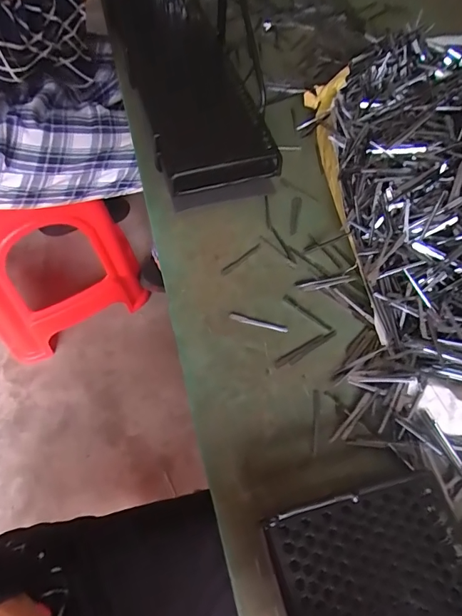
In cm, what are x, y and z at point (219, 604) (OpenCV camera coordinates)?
(-1.1, 29.0, 42.1)

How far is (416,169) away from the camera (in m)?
0.52

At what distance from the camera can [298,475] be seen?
417mm

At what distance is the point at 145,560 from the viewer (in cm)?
45.1

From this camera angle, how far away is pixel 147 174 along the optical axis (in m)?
0.66

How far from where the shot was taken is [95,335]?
1208 millimetres

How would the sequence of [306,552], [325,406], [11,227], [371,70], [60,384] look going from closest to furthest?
[306,552], [325,406], [371,70], [11,227], [60,384]

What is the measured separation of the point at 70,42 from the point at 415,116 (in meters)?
0.55

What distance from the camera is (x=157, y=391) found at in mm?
1089

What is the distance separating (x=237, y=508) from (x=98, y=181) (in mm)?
620

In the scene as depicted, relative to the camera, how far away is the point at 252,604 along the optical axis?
0.36 meters

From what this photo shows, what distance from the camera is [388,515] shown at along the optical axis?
342 mm

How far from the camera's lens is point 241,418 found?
448mm

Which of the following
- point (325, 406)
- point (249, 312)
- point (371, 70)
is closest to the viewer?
point (325, 406)

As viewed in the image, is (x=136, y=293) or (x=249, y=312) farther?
(x=136, y=293)

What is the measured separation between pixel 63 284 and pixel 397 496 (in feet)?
3.88

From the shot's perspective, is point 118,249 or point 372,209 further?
point 118,249

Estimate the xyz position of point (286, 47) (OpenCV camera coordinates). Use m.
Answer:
(0.104, -0.493, 0.814)

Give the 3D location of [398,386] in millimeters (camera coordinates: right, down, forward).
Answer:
(175, 82, 448)

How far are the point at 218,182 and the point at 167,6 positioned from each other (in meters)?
0.39

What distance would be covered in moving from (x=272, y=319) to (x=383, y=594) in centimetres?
28.3

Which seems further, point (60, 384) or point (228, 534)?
point (60, 384)

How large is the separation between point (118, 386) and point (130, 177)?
0.56 m
